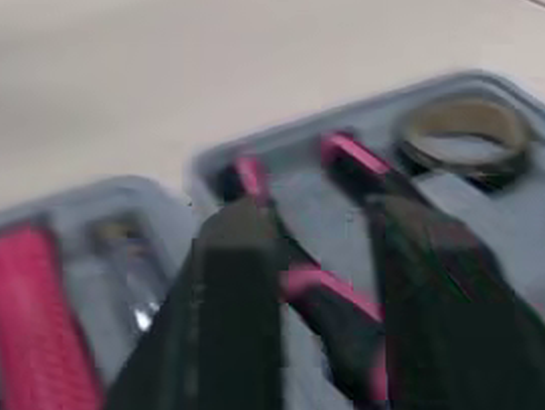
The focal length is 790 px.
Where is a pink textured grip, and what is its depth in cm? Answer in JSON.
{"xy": [51, 398], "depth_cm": 18.4}
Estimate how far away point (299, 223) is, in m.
0.24
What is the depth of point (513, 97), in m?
0.27
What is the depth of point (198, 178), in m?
0.25
